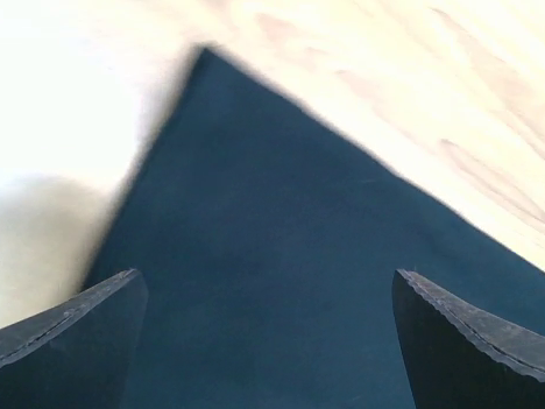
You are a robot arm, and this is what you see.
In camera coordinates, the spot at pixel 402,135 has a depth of 30 cm.
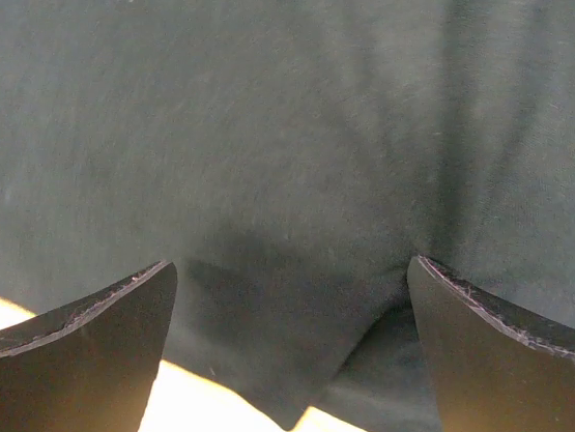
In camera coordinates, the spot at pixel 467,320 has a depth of 10 cm.
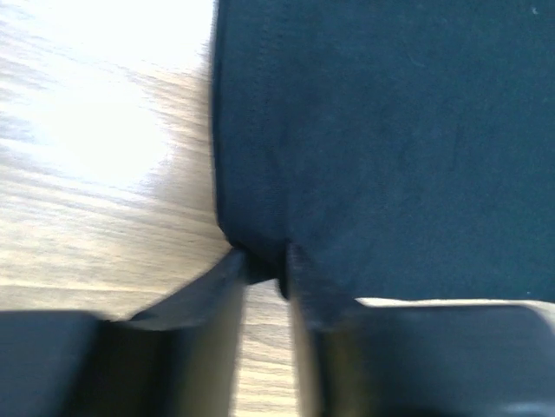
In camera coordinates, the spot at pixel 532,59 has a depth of 14 cm.
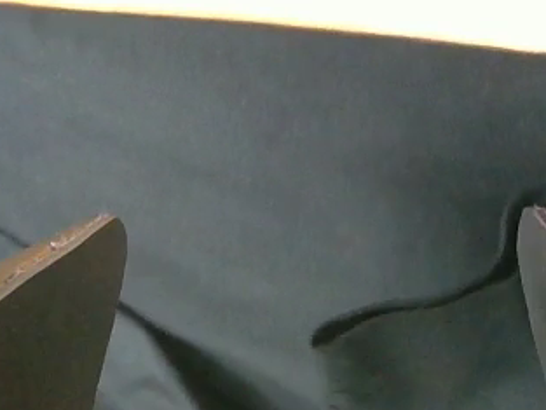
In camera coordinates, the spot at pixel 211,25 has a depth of 23 cm.
